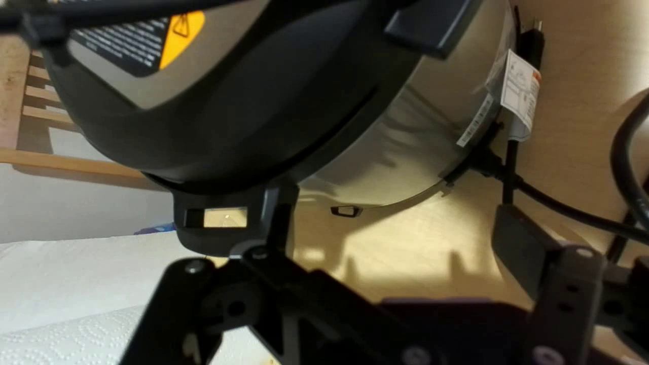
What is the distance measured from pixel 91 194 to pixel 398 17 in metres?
1.13

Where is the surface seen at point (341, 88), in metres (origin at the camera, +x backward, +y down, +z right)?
(-0.141, -0.036, 0.006)

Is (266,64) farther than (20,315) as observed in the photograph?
No

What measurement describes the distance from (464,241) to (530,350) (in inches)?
11.24

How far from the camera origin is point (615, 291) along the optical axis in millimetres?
112

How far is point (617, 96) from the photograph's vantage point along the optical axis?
0.29 m

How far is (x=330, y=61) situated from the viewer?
0.424 feet

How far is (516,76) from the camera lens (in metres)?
0.26

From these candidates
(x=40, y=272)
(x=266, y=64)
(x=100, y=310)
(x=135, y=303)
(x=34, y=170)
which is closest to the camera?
(x=266, y=64)

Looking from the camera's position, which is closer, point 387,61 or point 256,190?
point 387,61

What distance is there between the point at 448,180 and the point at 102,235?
109.5 cm

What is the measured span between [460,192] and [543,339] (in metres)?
0.29

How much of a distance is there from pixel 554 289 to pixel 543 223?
0.25 m

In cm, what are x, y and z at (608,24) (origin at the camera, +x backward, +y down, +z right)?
(-29.8, -12.7, 22.6)

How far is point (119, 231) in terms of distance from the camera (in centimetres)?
112.5

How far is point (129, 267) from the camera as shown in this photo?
393 mm

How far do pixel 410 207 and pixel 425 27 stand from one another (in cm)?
26.5

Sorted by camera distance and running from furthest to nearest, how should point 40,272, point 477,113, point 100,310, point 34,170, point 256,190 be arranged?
1. point 34,170
2. point 100,310
3. point 40,272
4. point 477,113
5. point 256,190

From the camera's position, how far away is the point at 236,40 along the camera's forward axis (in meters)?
0.13

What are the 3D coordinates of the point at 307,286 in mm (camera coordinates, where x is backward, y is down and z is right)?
(-93, 26, -5)

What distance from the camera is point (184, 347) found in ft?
0.26

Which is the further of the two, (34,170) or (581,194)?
(34,170)

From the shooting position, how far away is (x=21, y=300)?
307mm
